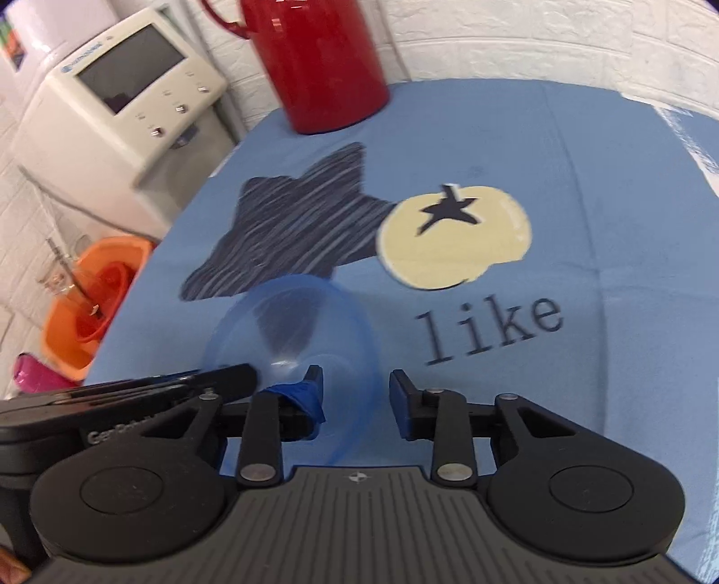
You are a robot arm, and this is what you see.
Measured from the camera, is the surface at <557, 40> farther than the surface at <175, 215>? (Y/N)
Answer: N
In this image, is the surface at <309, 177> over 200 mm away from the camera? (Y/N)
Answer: Y
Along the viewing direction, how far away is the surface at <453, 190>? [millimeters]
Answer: Approximately 250 mm
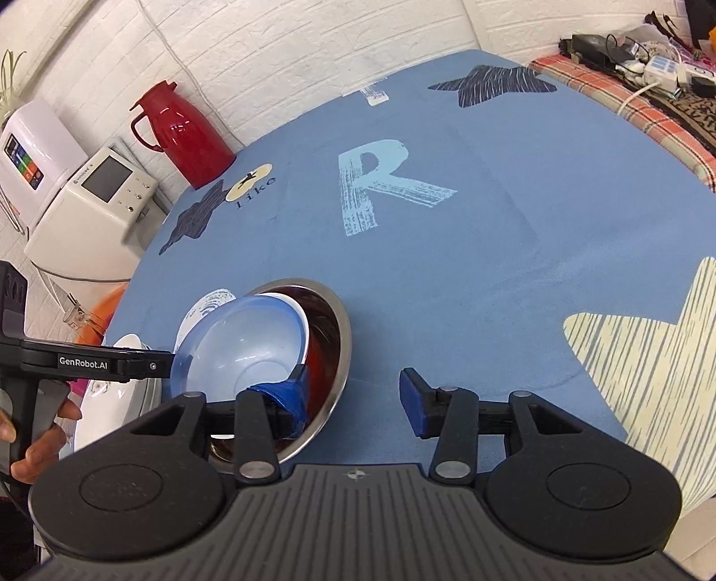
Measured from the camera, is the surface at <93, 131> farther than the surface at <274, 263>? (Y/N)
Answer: Y
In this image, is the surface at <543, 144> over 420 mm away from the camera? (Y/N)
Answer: N
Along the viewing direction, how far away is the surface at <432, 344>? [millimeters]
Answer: Approximately 216 mm
